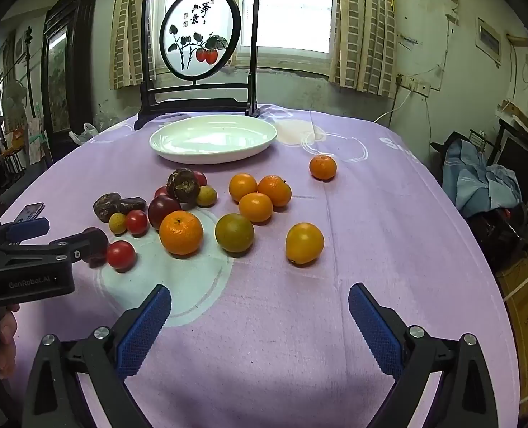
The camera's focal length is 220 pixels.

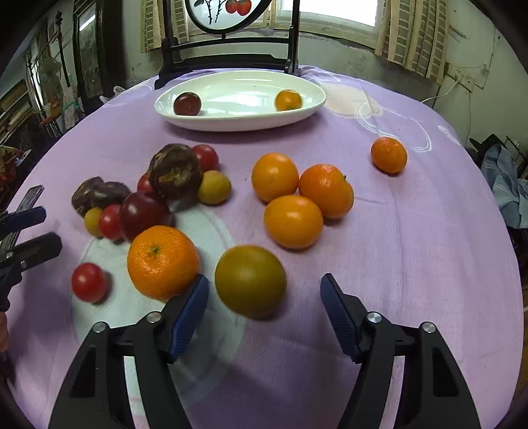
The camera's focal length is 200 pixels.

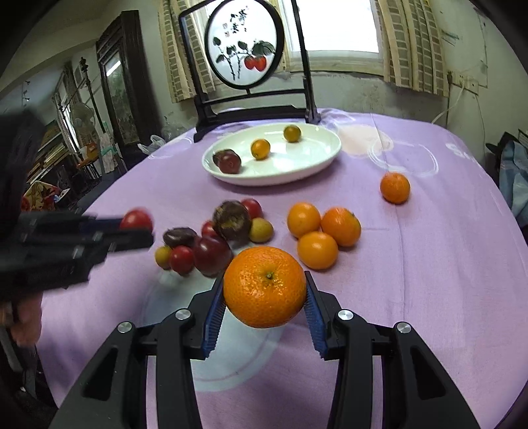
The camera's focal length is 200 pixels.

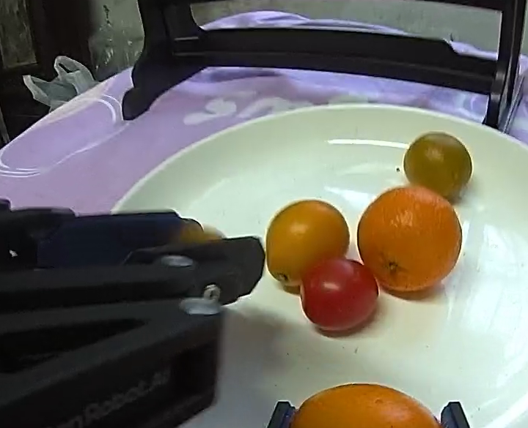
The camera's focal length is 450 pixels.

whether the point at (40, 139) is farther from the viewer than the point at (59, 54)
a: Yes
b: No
b

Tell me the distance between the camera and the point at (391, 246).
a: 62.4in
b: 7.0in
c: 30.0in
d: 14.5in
b

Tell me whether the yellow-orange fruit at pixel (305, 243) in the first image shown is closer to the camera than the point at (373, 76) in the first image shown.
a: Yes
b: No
a

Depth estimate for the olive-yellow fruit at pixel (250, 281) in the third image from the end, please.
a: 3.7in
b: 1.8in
a

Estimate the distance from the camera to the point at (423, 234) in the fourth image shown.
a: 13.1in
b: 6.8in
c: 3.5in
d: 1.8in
b

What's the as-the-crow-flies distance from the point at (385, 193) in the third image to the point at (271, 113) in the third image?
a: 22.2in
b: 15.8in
b

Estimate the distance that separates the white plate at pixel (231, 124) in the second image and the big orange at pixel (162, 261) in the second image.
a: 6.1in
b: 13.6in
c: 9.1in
a

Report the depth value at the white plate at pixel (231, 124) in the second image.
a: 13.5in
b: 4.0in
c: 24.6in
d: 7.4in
d

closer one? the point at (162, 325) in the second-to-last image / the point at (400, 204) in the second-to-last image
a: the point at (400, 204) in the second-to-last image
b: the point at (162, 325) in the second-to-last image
b

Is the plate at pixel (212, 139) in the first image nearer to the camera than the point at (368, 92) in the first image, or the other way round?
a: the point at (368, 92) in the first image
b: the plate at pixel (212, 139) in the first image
b

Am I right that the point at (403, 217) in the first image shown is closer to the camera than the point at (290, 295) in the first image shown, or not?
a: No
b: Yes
a

